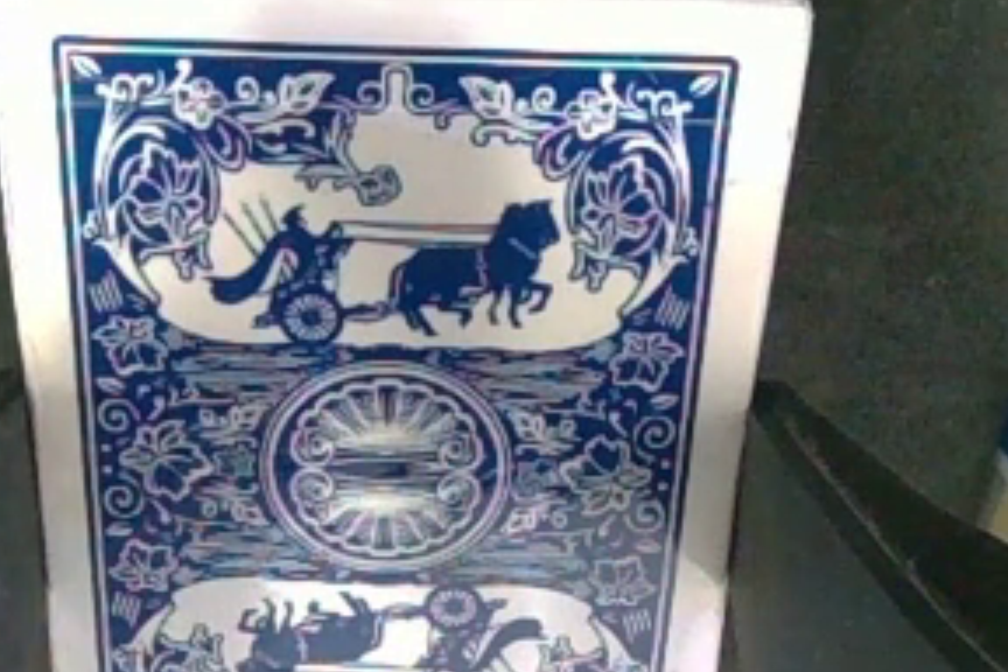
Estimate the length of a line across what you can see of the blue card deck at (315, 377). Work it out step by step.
Physical size ≈ 6.2 cm
Edges: (27, 370), (748, 389)
Size in the image = √((748 − 27)² + (389 − 370)²) = 721 px
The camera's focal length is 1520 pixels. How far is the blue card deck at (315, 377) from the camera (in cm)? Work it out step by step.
Depth = focal length × physical size / size in the image = 1520 × 6.2 / 721 = 13.1 cm
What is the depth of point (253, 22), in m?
0.115
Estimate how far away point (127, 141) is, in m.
0.120
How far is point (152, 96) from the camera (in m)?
0.118
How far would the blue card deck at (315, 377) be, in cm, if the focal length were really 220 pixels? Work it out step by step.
Depth = focal length × physical size / size in the image = 220 × 6.2 / 721 = 1.9 cm
